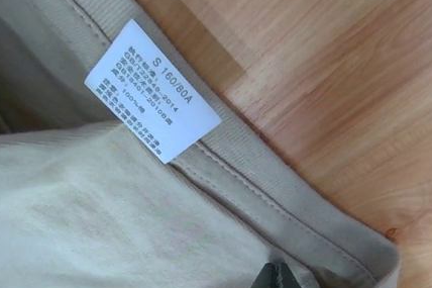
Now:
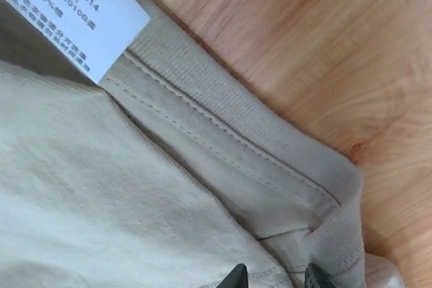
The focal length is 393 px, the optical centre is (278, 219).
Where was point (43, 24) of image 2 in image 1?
[126, 117]
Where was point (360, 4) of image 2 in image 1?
[405, 120]
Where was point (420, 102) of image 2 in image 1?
out of view
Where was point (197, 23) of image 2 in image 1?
[260, 122]
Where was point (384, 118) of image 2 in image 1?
[418, 209]
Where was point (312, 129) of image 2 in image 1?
[352, 213]
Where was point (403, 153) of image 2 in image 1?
out of view
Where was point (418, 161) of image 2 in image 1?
out of view
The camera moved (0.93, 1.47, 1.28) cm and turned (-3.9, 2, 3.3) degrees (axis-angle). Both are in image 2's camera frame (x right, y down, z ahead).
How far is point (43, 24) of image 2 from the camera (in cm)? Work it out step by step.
In image 1: (126, 117)
Lens distortion: too large to triangulate
Estimated depth ≈ 9.4 cm
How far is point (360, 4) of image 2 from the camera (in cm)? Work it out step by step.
In image 1: (405, 120)
Lens distortion: small
Without the rotation = (405, 120) rotated by (3.9, -2, -3.3) degrees = (386, 85)
Disparity in y = 85 - 4 = 81 px
Pixels from centre = 85 - 219 = -134 px
Depth = (focal length · move down - pixels from centre · move ahead) / disparity = (393 · 1.47 - (-134) · 1.28) / 81 = (577.71 - (-171.52)) / 81 = 749.23 / 81 = 9.2 cm
